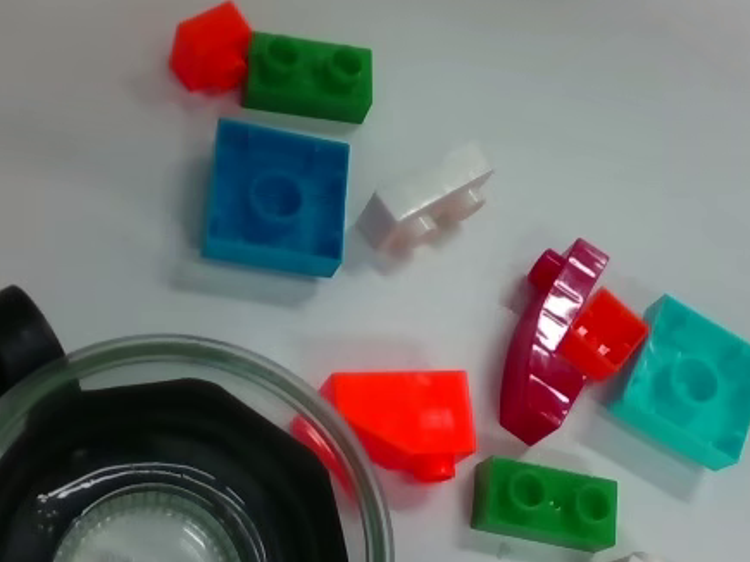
If a robot used the white block at pixel (x=406, y=212)'s position as its estimate of where the blue block at pixel (x=280, y=183) is, which way would that estimate be off in the image, left or right? Format: JSON
Answer:
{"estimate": "right"}
Which direction, left or right in the image, do you nudge the white block at pixel (x=406, y=212) to move it nearer the blue block at pixel (x=280, y=183)? Format: JSON
Answer:
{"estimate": "left"}
